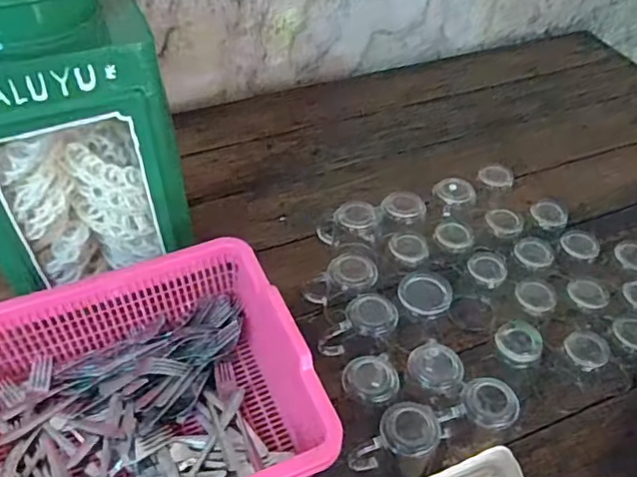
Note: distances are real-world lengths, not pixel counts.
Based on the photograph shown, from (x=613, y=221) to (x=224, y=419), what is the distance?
67.7 centimetres

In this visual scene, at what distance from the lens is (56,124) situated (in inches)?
24.24

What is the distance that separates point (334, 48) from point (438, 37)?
0.812 ft

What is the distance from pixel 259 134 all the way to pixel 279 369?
52.2cm

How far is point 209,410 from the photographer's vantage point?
653 mm

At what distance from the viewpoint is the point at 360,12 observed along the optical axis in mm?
1166

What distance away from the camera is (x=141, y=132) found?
0.649 m

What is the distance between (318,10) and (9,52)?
664 millimetres

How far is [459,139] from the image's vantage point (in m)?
1.130

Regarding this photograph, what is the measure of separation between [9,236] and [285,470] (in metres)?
0.399

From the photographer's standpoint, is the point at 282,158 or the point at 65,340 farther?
the point at 282,158

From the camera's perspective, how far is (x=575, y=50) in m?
1.348

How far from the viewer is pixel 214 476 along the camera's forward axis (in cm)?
60.4

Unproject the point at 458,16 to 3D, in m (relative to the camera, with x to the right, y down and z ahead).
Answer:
(0.297, -0.464, 1.269)

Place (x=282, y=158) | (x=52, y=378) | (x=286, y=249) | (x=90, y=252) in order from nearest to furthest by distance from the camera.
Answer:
(x=52, y=378) → (x=90, y=252) → (x=286, y=249) → (x=282, y=158)

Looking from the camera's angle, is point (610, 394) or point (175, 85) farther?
point (175, 85)

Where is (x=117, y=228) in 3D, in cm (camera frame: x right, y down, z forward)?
(-24.4, -1.1, 72.7)

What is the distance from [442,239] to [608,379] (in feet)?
0.904

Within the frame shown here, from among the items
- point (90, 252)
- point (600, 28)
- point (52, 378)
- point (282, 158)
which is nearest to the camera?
point (52, 378)

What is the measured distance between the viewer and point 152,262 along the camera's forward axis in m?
0.740

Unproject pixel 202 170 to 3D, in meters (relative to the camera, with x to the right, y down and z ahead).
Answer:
(-0.200, -0.115, 1.034)

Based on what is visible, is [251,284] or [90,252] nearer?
[251,284]

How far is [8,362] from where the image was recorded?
0.671 m
